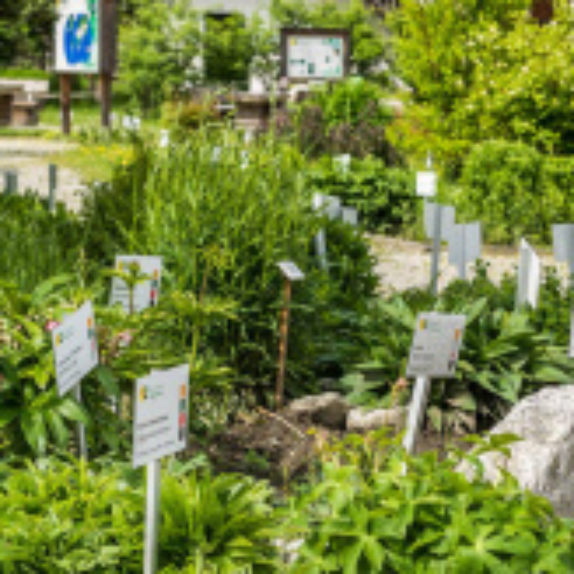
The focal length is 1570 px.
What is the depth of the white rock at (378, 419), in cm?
520.3
